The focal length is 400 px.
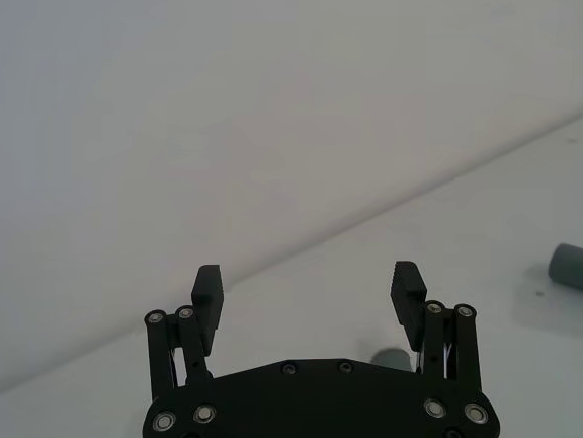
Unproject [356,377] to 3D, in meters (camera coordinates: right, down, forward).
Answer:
(0.018, 0.043, 0.107)

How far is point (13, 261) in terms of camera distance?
0.281 m

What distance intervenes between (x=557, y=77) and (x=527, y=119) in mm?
61

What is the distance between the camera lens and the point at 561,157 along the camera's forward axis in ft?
1.586

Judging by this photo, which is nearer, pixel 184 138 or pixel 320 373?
pixel 320 373

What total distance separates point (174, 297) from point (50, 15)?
0.735 ft

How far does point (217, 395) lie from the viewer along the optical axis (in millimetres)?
103

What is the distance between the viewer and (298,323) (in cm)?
30.1

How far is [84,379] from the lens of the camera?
0.289 m

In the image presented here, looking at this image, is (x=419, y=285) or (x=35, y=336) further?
(x=35, y=336)

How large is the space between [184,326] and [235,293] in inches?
8.19

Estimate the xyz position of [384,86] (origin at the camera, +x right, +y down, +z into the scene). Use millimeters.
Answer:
(88, -126, 381)

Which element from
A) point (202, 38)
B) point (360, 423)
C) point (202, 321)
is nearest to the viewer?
point (360, 423)

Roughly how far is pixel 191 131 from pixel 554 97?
1.549 feet

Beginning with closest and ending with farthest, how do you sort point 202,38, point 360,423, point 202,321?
point 360,423, point 202,321, point 202,38

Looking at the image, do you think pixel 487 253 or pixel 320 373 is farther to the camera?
pixel 487 253

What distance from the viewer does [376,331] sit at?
282mm

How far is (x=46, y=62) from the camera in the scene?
24.8cm

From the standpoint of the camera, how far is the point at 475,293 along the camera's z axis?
11.88 inches

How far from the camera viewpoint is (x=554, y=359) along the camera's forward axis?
0.245 metres

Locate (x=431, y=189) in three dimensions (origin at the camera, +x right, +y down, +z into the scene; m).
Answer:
(0.161, -0.034, 0.456)

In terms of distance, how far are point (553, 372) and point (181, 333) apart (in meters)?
0.228

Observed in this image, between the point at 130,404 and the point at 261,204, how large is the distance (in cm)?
18.8
